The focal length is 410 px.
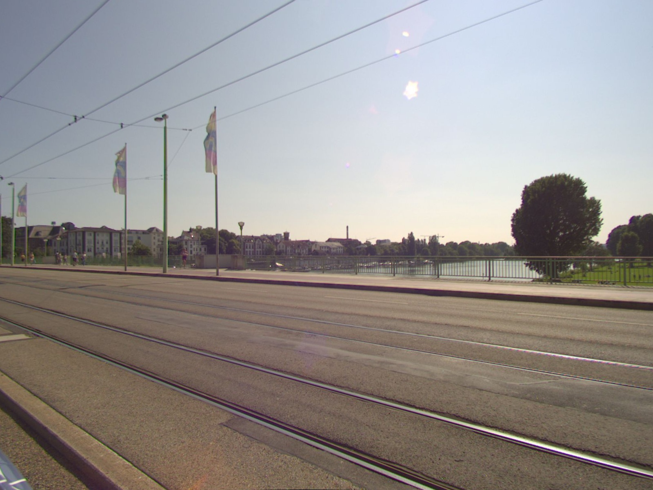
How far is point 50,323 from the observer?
7994 mm

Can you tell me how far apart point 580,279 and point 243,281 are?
50.4ft

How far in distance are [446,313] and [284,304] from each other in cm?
441

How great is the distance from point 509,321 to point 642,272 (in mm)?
10299

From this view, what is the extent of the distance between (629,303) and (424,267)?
978 cm

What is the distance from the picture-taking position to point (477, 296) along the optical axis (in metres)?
14.0

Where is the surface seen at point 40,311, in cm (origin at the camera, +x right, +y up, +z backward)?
(-715, -162, -987)

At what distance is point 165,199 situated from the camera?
2778cm

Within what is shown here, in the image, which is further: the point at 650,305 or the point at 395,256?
the point at 395,256

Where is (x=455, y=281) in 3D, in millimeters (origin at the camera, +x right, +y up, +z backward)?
(5673, -1586, -18241)

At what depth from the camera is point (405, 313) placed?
394 inches

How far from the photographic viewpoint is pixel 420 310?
1038cm

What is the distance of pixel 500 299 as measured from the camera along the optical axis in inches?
531

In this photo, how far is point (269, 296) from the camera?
559 inches

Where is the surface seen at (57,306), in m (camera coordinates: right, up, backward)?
(-7.44, -1.64, -10.91)

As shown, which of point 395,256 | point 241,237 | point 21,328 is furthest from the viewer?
point 241,237

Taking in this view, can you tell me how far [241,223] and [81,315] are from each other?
20.8 metres

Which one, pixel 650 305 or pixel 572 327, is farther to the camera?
pixel 650 305

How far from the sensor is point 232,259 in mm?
30037

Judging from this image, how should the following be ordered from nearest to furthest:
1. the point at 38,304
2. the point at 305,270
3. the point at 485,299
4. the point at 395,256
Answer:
the point at 38,304 < the point at 485,299 < the point at 395,256 < the point at 305,270

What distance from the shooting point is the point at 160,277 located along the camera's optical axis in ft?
88.5

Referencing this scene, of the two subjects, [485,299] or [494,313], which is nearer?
[494,313]

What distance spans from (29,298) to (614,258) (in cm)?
2077
